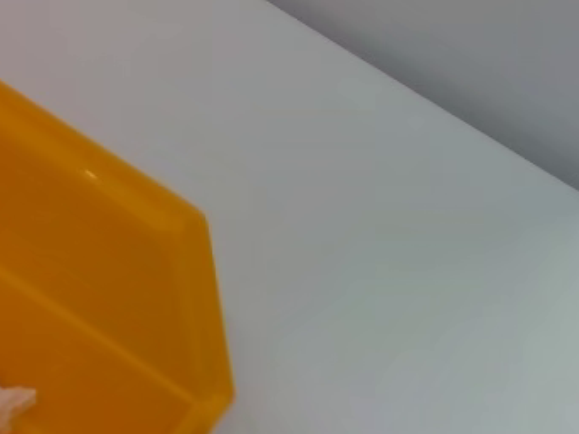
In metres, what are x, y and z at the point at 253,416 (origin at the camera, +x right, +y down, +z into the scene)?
(-0.015, 0.083, 0.427)

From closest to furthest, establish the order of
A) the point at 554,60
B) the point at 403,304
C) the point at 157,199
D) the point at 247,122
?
the point at 157,199
the point at 403,304
the point at 247,122
the point at 554,60

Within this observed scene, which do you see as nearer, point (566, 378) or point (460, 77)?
point (566, 378)

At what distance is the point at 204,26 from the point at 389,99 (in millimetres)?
122

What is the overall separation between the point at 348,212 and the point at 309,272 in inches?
2.35

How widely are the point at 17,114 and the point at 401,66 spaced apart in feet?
1.315

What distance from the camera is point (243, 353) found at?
0.451 m

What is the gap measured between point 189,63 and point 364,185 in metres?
0.122

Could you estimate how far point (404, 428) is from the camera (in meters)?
0.452

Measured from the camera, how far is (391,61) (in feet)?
2.255

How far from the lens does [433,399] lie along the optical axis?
1.550 ft

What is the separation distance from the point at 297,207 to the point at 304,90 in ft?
0.359

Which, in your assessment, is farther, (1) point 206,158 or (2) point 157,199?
(1) point 206,158

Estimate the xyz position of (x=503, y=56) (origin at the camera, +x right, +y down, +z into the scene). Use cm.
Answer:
(13.6, -10.3, 66.0)

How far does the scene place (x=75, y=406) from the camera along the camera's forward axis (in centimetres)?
36.3

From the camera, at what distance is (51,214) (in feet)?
1.086

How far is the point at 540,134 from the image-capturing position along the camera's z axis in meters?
0.676

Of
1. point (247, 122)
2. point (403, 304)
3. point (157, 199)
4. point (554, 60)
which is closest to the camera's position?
point (157, 199)

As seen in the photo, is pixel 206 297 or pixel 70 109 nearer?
pixel 206 297

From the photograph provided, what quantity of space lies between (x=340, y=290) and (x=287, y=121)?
0.131 m

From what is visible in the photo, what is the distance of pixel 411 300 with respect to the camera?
0.519 meters

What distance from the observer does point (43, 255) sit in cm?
34.0

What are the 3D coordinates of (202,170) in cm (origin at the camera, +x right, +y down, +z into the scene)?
(-4.4, -2.4, 53.5)
